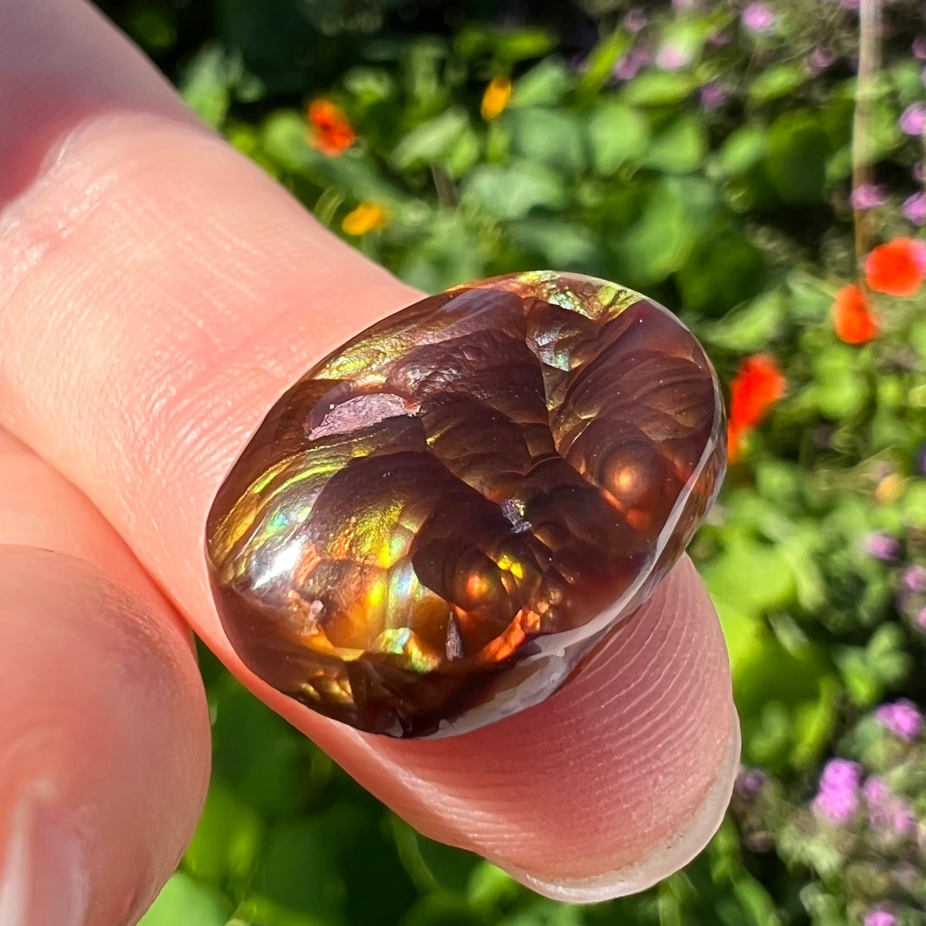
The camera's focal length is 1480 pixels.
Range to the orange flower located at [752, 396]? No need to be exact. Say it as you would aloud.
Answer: Five hundred forty-six millimetres.
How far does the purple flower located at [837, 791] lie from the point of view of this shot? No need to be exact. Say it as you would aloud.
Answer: Five hundred five millimetres.
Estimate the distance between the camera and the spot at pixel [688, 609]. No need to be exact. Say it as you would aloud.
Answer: Four hundred millimetres.
